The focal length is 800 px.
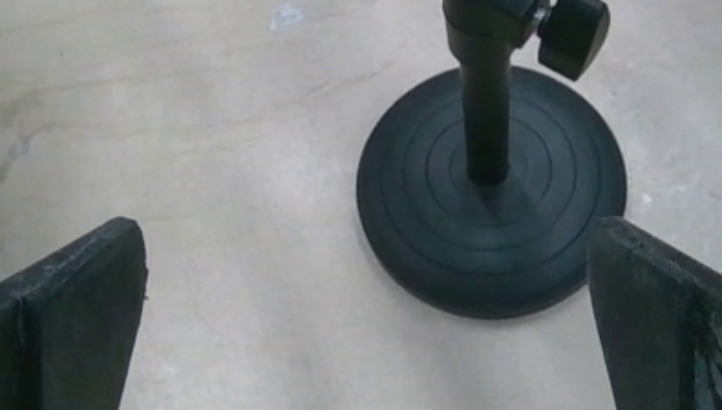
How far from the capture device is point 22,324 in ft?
0.33

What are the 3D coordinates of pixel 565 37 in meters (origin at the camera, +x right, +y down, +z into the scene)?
(0.054, -0.044, 0.205)

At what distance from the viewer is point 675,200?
0.33m

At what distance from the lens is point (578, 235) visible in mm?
313

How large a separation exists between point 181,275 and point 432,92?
5.34 inches

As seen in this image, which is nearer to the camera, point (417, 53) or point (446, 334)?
point (446, 334)

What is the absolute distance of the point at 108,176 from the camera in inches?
14.77

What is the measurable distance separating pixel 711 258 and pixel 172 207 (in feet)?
0.76

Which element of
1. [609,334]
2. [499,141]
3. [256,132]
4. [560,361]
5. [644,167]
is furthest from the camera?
[256,132]

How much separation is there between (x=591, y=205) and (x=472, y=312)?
6.4cm

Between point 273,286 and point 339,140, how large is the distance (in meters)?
0.07

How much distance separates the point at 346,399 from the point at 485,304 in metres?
0.07

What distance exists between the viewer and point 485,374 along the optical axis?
12.32 inches

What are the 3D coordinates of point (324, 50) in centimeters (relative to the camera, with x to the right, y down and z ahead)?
(-1.8, -7.5, 38.3)

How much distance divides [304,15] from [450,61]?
7.9 cm

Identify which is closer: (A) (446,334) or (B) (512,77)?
(A) (446,334)

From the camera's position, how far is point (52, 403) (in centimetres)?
10.9

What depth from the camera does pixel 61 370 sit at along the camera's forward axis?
4.41 inches

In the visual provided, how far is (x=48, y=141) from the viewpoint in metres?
0.39

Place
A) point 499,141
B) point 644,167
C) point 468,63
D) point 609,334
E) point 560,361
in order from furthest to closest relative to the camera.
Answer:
point 644,167
point 560,361
point 499,141
point 468,63
point 609,334

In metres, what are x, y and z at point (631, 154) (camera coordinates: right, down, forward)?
(0.116, -0.022, 0.337)

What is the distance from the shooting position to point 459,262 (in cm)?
31.6
